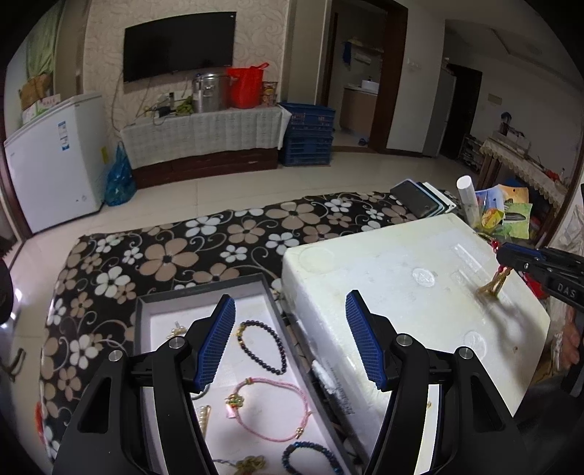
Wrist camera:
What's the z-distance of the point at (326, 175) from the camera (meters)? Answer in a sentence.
The point at (326, 175) has a depth from the camera of 1.70 m.
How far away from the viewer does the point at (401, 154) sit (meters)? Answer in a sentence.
The camera depth at the point at (401, 154) is 2.57 m.
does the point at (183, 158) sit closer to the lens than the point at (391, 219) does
Nope
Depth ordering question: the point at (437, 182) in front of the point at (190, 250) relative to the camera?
Nope
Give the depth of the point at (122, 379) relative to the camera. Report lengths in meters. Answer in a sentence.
By my estimate, the point at (122, 379) is 0.05 m from the camera.
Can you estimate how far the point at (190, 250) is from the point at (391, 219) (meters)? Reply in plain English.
Straight-line distance, the point at (391, 219) to the point at (190, 250): 0.42 m.
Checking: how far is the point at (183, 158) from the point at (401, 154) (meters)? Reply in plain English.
Straight-line distance, the point at (183, 158) to the point at (401, 154): 2.59 m.
